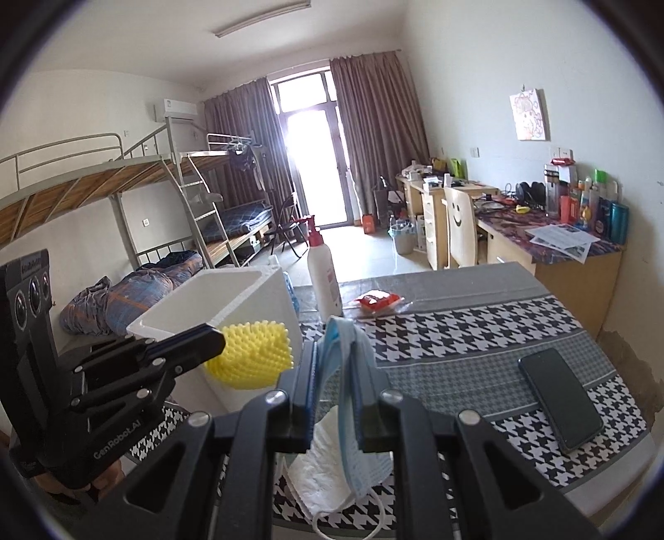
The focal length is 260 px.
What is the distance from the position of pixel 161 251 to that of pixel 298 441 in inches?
115.26

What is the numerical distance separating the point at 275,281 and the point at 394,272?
2.084 metres

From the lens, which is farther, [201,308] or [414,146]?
[414,146]

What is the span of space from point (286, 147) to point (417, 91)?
2.136 m

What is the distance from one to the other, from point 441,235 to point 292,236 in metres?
2.277

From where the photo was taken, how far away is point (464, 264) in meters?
1.172

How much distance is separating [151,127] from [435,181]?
3.400 metres

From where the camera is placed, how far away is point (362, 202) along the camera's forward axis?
362.6 cm

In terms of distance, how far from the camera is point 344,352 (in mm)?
106

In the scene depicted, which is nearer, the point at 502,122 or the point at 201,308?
the point at 201,308

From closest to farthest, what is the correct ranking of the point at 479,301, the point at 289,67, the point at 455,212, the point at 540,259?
the point at 479,301 < the point at 540,259 < the point at 455,212 < the point at 289,67

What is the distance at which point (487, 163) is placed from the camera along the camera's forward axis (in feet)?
5.224

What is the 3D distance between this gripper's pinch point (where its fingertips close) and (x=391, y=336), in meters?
0.298

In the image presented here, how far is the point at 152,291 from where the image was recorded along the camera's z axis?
1246 mm

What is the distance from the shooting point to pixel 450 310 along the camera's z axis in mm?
431

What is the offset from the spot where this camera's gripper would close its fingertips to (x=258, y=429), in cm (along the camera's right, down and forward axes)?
(-2.2, 0.5, -6.7)

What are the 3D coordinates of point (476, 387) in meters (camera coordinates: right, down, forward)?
(0.186, 0.136, 0.272)

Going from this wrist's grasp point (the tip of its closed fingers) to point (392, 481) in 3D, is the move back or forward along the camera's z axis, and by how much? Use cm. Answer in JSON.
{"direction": "forward", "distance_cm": 6.6}

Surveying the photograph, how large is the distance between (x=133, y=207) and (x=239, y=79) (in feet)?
8.682

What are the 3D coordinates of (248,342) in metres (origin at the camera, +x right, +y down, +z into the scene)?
(-0.054, 0.038, 0.153)

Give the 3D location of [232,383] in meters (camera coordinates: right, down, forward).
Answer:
(-0.067, 0.066, 0.150)

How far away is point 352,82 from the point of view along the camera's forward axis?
112.27 inches

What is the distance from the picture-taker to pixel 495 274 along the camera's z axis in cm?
50.5

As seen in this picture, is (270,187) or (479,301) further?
(270,187)

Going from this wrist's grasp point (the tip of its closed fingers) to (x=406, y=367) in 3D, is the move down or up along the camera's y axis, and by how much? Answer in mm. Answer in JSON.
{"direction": "down", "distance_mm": 84}

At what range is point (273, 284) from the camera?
312mm

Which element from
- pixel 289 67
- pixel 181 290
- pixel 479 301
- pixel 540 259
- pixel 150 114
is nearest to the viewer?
pixel 181 290
